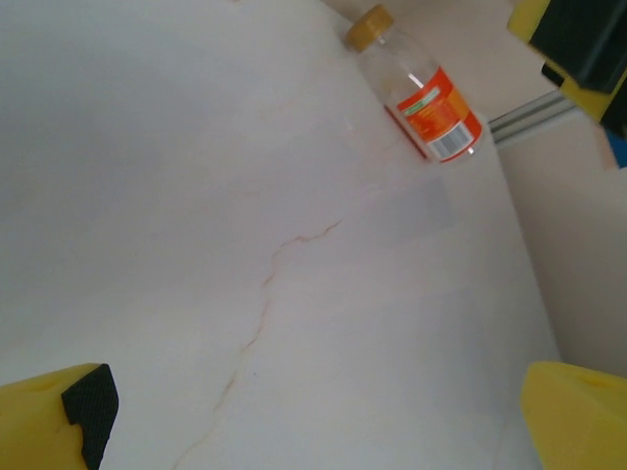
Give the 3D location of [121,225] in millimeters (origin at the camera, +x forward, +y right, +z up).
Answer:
(173, -82, 4)

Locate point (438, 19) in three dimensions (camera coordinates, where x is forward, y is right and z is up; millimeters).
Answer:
(417, 129, 223)

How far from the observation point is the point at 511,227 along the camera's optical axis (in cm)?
55.5

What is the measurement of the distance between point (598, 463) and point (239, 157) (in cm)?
20.5

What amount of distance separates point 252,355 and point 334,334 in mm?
63

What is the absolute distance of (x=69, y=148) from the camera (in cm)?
16.7

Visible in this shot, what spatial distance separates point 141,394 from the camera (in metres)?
0.159

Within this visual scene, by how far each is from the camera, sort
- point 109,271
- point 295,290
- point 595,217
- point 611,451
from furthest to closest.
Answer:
point 595,217 → point 295,290 → point 109,271 → point 611,451

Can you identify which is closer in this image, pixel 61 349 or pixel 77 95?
pixel 61 349

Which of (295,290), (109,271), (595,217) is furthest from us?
(595,217)

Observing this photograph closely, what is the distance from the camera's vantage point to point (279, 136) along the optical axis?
10.40 inches

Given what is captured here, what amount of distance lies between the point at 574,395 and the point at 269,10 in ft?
1.005

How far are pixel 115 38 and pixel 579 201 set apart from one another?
2.089ft

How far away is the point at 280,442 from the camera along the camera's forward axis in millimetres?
197

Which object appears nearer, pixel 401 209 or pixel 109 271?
pixel 109 271

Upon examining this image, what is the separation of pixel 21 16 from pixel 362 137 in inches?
9.37

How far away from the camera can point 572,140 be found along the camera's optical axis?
0.613m

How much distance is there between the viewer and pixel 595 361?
1.876ft

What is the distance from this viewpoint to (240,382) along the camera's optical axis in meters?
0.192

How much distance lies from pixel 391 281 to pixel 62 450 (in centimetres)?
25.5

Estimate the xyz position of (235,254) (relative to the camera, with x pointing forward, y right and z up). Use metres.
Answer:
(0.212, -0.040, -0.010)

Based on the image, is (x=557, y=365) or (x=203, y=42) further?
(x=203, y=42)

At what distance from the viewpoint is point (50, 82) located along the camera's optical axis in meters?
0.169
